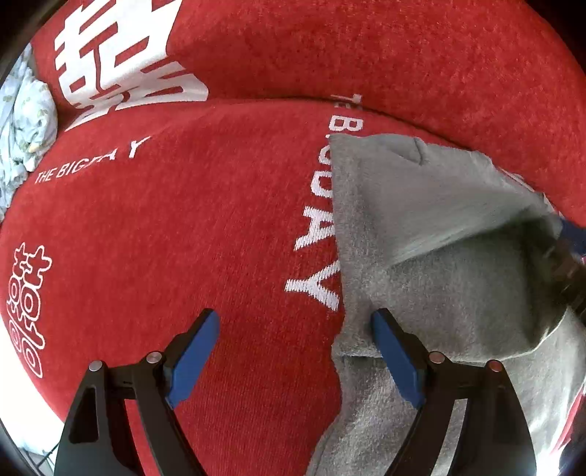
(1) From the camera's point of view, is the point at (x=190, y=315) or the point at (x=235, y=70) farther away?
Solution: the point at (x=235, y=70)
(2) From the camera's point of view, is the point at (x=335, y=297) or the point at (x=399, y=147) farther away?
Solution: the point at (x=399, y=147)
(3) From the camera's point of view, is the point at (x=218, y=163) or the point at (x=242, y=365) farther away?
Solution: the point at (x=218, y=163)
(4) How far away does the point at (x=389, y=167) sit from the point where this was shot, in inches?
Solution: 6.2 inches
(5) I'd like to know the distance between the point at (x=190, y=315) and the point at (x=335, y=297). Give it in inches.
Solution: 3.7 inches
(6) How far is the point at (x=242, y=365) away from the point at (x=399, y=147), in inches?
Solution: 8.2 inches
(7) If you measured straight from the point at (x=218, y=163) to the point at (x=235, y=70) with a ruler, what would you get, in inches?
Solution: 5.3 inches
